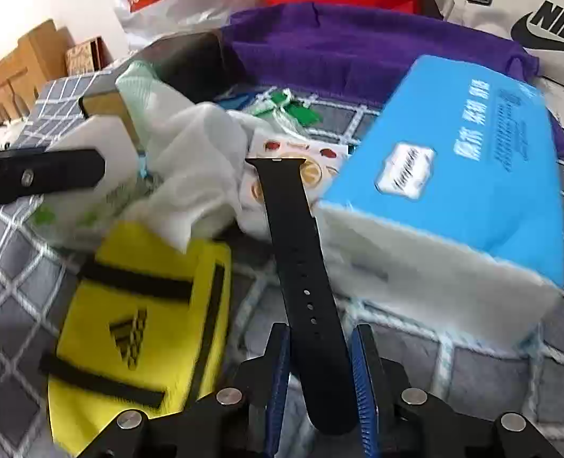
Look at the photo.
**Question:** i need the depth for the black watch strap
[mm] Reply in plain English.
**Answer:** I'd say 132 mm.

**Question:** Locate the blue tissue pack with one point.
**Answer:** (453, 176)

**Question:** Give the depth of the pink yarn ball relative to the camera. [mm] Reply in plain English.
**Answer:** I can't spot any pink yarn ball.

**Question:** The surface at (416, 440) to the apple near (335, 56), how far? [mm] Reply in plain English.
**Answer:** I don't see the apple anywhere in the frame.

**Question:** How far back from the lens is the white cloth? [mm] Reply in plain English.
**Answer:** About 141 mm.

